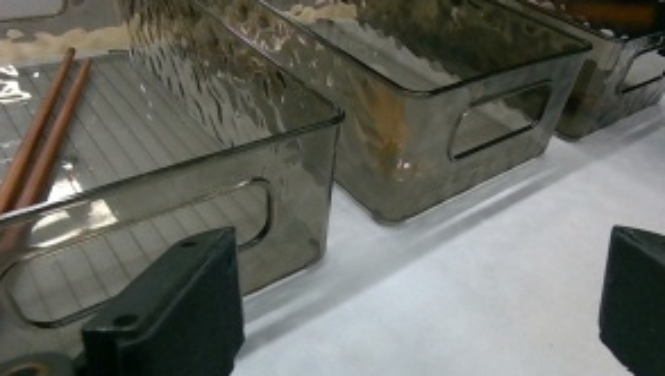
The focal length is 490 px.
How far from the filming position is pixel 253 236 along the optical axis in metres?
0.194

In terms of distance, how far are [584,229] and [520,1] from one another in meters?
0.171

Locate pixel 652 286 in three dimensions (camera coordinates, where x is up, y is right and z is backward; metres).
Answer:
(-0.017, 0.054, -0.077)

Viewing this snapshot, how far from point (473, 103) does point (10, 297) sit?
0.193 m

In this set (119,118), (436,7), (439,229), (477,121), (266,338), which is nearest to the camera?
(266,338)

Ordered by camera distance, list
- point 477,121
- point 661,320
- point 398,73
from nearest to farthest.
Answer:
1. point 661,320
2. point 477,121
3. point 398,73

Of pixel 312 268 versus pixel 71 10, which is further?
pixel 71 10

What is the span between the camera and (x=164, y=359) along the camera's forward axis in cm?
7.0

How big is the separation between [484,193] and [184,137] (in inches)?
7.07

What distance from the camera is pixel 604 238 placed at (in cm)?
26.1

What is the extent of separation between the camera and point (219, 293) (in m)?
0.093

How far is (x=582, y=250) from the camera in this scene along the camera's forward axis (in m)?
0.252

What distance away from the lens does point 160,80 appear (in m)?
0.352

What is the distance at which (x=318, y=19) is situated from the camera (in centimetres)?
47.6

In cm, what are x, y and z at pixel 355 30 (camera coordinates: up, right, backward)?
(14.4, 2.2, -46.2)

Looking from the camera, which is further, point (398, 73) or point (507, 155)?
point (398, 73)

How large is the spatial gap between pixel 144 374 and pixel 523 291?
7.80 inches

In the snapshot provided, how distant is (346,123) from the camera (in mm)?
250

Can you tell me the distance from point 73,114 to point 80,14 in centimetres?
9.1

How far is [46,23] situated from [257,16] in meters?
0.160

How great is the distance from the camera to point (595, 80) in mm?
316

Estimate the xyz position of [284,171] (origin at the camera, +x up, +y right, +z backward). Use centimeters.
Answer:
(0.6, -1.7, -18.1)

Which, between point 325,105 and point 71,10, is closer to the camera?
point 325,105
